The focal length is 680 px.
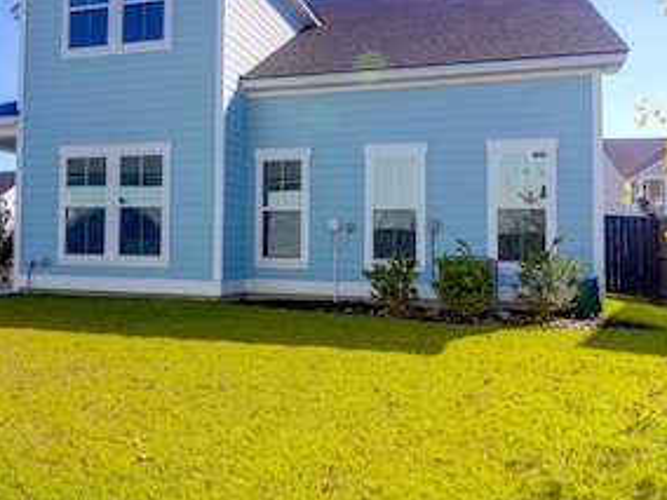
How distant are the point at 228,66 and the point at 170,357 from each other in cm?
646

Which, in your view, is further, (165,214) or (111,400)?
(165,214)

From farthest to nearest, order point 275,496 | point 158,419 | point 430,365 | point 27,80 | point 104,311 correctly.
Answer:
point 27,80
point 104,311
point 430,365
point 158,419
point 275,496

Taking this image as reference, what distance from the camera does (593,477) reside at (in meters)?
4.09

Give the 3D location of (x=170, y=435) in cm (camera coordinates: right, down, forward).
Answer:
(-109, 121, 439)

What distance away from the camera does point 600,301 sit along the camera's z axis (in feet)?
36.5

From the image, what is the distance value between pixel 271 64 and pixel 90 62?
342 cm

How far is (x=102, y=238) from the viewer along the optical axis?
39.2 ft

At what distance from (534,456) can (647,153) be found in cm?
4838

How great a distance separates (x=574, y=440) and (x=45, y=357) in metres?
4.80

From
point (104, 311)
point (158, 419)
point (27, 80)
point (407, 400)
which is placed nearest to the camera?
point (158, 419)

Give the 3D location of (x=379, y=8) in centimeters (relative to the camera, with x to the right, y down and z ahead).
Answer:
(93, -540, 1520)

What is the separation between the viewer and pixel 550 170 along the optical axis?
11.3 meters

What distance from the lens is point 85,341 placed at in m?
7.60

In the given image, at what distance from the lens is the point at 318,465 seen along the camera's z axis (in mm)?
4025

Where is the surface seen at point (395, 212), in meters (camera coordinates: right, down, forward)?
(0.97, -0.66, 11.83)

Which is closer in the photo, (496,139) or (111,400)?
(111,400)

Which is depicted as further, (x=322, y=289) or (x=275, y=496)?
(x=322, y=289)

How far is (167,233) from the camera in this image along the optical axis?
11.7 m

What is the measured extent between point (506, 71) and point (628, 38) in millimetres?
1818

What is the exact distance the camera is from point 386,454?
4.28 m

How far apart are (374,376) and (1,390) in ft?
10.7

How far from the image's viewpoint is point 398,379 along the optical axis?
250 inches
